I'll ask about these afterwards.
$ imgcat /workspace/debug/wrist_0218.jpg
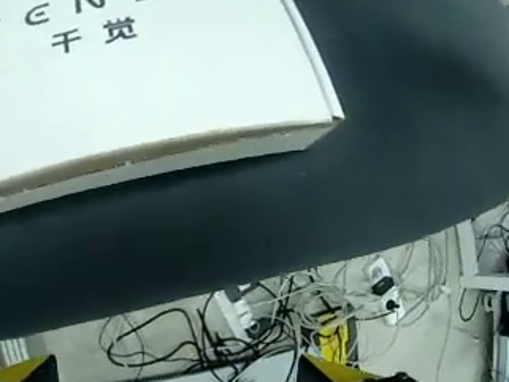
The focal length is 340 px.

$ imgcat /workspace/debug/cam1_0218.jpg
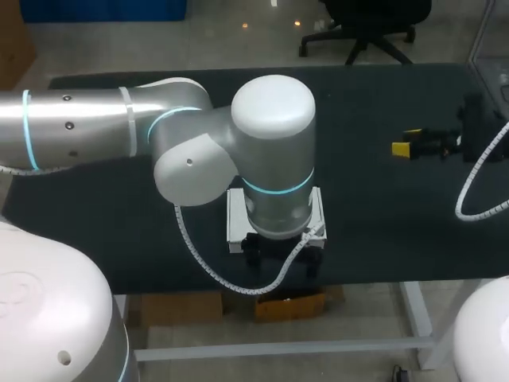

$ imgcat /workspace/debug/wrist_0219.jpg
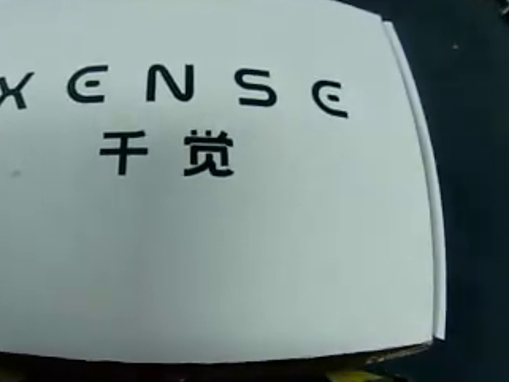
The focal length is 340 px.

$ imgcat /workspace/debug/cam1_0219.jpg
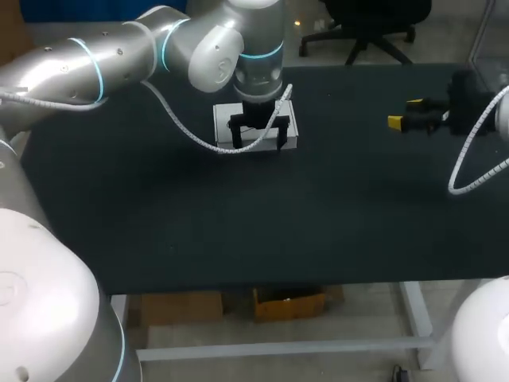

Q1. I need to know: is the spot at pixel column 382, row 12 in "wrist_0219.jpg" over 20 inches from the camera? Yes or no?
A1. no

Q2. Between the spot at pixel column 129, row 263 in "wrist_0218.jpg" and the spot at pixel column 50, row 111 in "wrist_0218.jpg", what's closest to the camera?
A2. The nearer to the camera, of the spot at pixel column 129, row 263 in "wrist_0218.jpg" and the spot at pixel column 50, row 111 in "wrist_0218.jpg", is the spot at pixel column 50, row 111 in "wrist_0218.jpg".

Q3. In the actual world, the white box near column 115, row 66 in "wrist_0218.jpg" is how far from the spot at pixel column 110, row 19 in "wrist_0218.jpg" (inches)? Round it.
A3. A straight line from the white box near column 115, row 66 in "wrist_0218.jpg" to the spot at pixel column 110, row 19 in "wrist_0218.jpg" would be 1 inch long.

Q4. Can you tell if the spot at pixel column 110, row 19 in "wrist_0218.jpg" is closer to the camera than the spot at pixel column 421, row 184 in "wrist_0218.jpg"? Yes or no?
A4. yes

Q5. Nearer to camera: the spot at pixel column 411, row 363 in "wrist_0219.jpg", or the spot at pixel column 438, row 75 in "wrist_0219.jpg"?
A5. For the spot at pixel column 411, row 363 in "wrist_0219.jpg" versus the spot at pixel column 438, row 75 in "wrist_0219.jpg", closer to the camera is the spot at pixel column 411, row 363 in "wrist_0219.jpg".

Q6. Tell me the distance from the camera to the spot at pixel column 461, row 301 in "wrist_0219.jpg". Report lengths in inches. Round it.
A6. The z-distance from the camera to the spot at pixel column 461, row 301 in "wrist_0219.jpg" is 6 inches.

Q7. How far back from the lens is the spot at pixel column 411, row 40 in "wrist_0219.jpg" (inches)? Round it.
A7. The distance from the camera to the spot at pixel column 411, row 40 in "wrist_0219.jpg" is 8 inches.

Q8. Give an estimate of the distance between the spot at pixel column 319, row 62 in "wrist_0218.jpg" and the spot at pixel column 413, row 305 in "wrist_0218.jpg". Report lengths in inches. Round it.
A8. Going straight from the spot at pixel column 319, row 62 in "wrist_0218.jpg" to the spot at pixel column 413, row 305 in "wrist_0218.jpg" covers 46 inches.

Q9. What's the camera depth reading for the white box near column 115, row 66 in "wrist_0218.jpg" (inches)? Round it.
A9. From the lens, the white box near column 115, row 66 in "wrist_0218.jpg" is about 5 inches away.

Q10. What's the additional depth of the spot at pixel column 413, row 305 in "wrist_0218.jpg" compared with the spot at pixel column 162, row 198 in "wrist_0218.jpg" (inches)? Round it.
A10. Seen from the camera, the spot at pixel column 413, row 305 in "wrist_0218.jpg" lies further off than the spot at pixel column 162, row 198 in "wrist_0218.jpg" by about 36 inches.

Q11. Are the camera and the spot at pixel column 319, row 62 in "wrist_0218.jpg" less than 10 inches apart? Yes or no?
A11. yes

